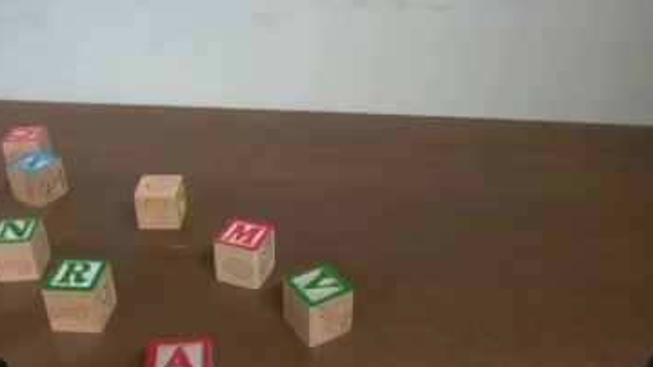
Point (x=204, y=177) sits 19.7 inches from the camera.
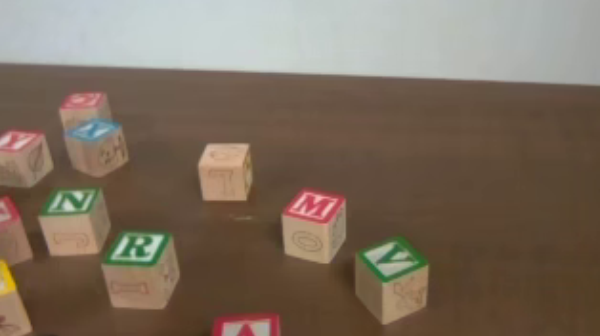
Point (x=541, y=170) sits 17.9 inches from the camera.
